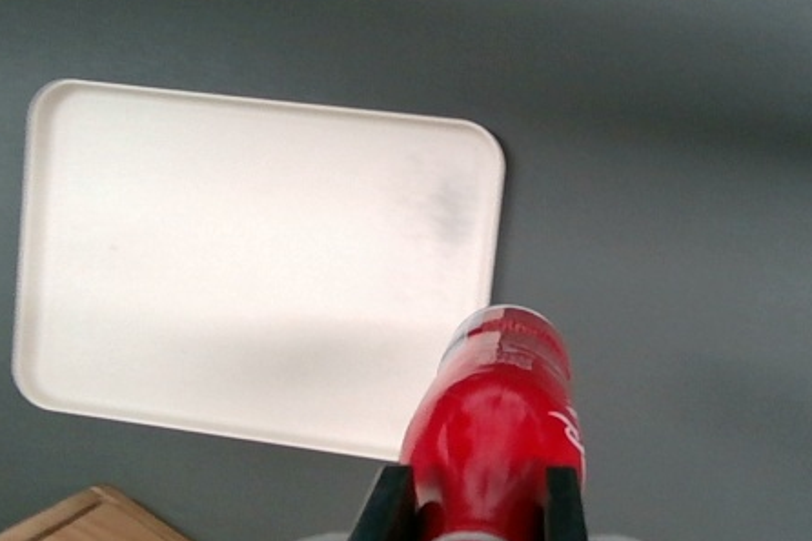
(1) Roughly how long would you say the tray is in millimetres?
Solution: 386 mm
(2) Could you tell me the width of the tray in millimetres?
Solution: 270 mm
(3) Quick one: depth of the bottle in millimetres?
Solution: 149 mm
